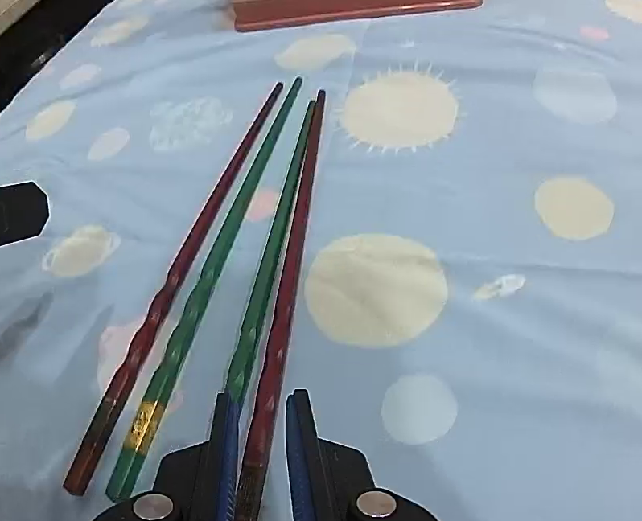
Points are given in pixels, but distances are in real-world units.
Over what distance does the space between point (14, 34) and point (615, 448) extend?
2.623 ft

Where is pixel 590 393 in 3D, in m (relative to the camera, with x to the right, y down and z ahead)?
(0.091, 0.042, 0.145)

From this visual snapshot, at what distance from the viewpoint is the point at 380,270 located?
19.1 cm

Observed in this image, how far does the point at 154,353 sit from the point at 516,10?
1.029ft

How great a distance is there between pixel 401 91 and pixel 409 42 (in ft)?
0.182

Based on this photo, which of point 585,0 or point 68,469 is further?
point 585,0

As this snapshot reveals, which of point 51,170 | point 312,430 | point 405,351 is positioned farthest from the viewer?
point 51,170

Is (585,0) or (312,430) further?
(585,0)

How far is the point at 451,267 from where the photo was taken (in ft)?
0.610

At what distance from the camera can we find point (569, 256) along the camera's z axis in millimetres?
178

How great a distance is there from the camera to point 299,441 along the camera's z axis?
0.321 feet

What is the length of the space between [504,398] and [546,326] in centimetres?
3.1

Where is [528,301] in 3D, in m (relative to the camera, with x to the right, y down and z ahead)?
(0.076, 0.014, 0.171)

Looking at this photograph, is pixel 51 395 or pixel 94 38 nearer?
pixel 51 395

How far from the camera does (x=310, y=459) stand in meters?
0.090

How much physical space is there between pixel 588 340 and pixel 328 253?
10.6 centimetres

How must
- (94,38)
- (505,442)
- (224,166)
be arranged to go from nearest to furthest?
(505,442) → (224,166) → (94,38)

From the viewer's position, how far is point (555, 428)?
0.141 metres

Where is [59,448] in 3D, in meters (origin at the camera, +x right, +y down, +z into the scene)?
(-0.101, 0.074, 0.166)

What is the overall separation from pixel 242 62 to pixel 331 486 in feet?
0.954

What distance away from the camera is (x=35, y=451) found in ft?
0.547

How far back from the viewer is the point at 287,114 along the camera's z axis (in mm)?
263

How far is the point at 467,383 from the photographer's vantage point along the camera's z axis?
15.7 centimetres
